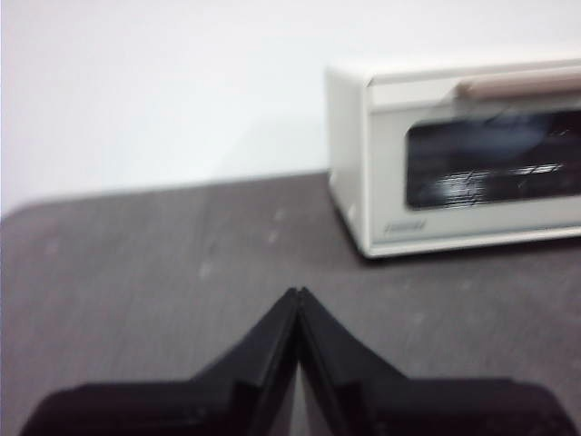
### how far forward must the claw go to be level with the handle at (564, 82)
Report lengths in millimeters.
251 mm forward.

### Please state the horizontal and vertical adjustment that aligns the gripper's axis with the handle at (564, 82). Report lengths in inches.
Move 8.5 in to the right and 2.3 in up.

